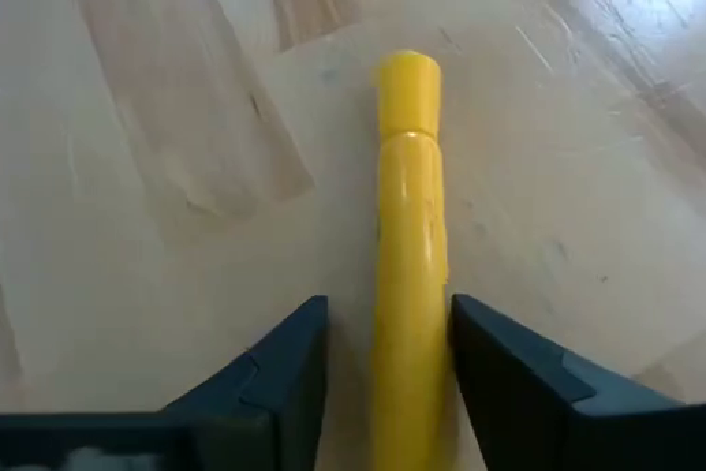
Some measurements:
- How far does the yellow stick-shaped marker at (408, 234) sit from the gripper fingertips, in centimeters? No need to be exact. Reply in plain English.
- The separation between the fingertips and the yellow stick-shaped marker at (408, 234) measures 2cm.
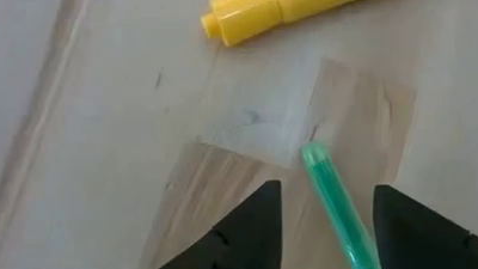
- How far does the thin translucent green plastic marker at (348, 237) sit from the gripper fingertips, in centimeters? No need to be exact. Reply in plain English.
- The separation between the fingertips and the thin translucent green plastic marker at (348, 237) measures 4cm.
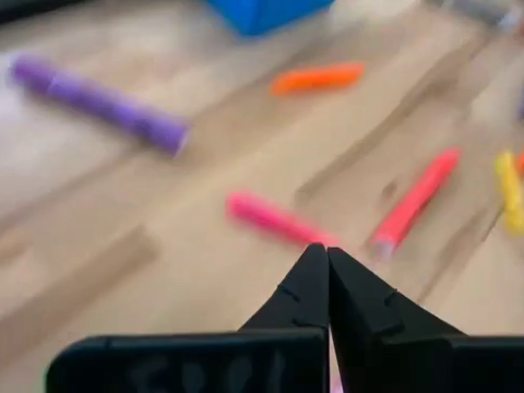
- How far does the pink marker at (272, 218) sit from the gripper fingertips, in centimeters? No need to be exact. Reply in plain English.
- The separation between the fingertips and the pink marker at (272, 218) measures 13cm.
